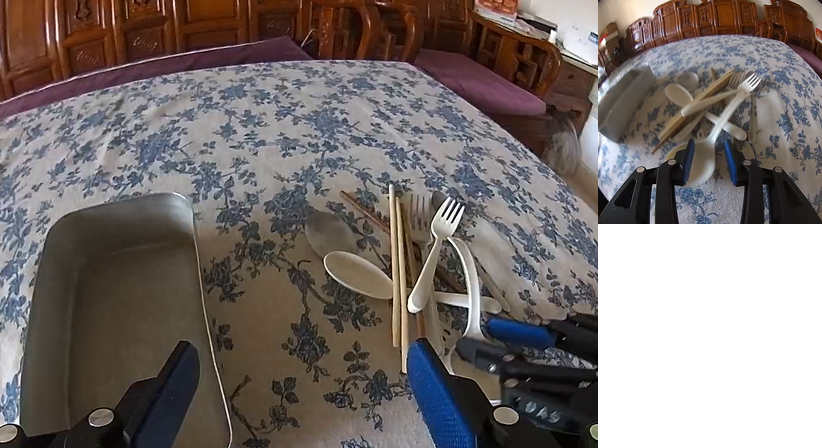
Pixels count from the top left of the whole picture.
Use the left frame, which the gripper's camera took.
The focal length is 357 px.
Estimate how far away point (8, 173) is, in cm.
36.8
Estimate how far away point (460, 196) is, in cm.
37.5
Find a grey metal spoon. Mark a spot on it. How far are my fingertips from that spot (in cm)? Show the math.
Where the fingertips would meet: pixel (303, 346), depth: about 13.1 cm
Grey metal spoon: pixel (329, 234), depth: about 30.9 cm
Ahead = object depth - fingertip depth = 30.9 - 13.1 = 17.8 cm
Right of the fingertips: about 2.2 cm
Down from the fingertips: about -5.2 cm
Distance = sqrt(ahead^2 + right^2 + down^2) = sqrt(17.8^2 + 2.2^2 + (-5.2)^2) = 18.7 cm
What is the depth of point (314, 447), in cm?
19.5
